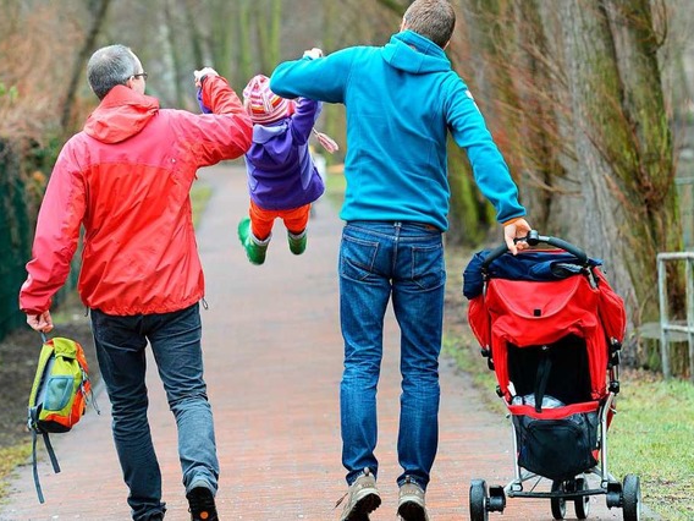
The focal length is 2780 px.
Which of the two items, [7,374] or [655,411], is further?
[7,374]

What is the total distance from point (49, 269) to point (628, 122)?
1058 centimetres

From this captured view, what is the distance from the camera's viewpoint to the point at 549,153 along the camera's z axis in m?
26.0

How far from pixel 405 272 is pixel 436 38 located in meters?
0.96

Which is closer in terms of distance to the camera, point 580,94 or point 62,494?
point 62,494

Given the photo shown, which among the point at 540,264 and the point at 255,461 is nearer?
the point at 540,264

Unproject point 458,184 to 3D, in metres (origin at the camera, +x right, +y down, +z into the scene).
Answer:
(1.79, -1.22, 44.41)

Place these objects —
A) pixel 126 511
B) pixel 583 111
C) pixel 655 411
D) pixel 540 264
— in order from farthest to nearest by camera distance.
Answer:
pixel 583 111 → pixel 655 411 → pixel 126 511 → pixel 540 264

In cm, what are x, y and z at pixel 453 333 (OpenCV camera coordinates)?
(106, 72, 2739)

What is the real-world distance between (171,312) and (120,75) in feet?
3.38

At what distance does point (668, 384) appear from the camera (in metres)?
19.4

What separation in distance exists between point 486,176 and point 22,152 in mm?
20709

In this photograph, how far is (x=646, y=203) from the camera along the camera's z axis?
21426 mm

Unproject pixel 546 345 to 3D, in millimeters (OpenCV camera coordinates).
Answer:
(778, 331, 10814)

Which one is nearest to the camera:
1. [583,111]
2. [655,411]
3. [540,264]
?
[540,264]

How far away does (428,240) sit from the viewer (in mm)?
11313

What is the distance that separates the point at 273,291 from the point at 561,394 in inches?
1018

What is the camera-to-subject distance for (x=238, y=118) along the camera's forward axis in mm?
11984

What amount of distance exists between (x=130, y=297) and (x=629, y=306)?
10.7 meters

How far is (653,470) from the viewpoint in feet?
45.2

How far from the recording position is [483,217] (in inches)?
1822

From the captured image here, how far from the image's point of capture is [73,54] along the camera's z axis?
4165 cm

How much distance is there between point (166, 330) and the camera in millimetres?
11577
